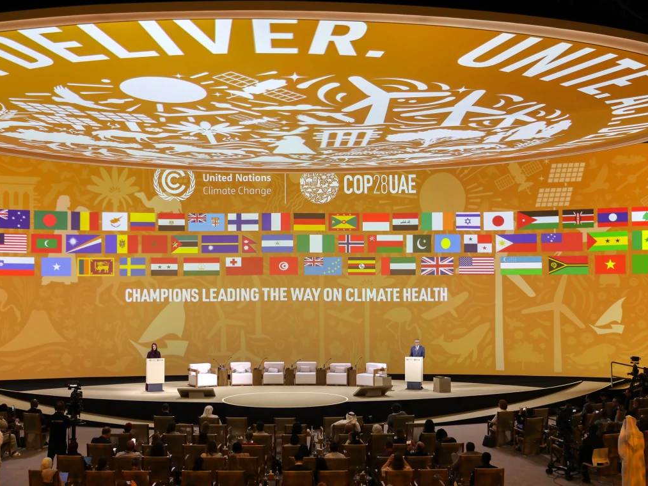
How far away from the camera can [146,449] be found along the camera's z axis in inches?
394

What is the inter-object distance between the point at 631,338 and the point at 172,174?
12.4 metres

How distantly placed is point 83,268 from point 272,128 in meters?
9.00

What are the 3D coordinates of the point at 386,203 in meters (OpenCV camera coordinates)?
(1.65, -1.03, 17.91)

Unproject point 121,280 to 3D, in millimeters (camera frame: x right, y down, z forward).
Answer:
(-5231, 965, 17545)

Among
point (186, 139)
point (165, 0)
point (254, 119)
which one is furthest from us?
point (186, 139)

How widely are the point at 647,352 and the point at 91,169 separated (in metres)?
14.7

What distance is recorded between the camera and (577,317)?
17240 millimetres

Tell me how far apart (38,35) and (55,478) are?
5021 mm

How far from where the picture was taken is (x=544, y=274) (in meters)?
17.5

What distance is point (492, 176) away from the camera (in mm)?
17686

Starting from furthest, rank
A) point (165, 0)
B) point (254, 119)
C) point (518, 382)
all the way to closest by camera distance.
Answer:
point (518, 382), point (254, 119), point (165, 0)

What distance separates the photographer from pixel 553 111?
9651mm

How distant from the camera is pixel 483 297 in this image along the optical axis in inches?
696

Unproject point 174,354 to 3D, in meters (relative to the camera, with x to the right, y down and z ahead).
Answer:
(-3.87, 2.90, 17.67)

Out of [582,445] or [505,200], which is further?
[505,200]

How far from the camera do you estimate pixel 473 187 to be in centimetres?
1775

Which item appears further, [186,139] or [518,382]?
[518,382]

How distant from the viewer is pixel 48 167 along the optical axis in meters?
17.2

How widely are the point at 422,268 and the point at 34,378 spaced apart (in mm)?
10205

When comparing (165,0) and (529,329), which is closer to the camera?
(165,0)

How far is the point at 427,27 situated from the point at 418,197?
11639 millimetres

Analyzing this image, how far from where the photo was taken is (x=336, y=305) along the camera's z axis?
17892 millimetres
